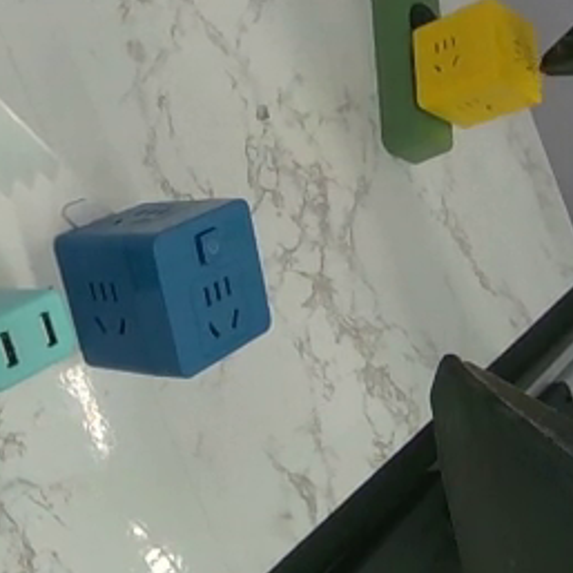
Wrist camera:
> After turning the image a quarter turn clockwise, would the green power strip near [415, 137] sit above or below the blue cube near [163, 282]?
below
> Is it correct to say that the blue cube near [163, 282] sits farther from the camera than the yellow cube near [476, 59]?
no
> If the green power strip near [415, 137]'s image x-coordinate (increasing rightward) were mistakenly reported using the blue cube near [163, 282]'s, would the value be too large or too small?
too small
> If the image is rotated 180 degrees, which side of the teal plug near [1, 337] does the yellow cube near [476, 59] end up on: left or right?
left
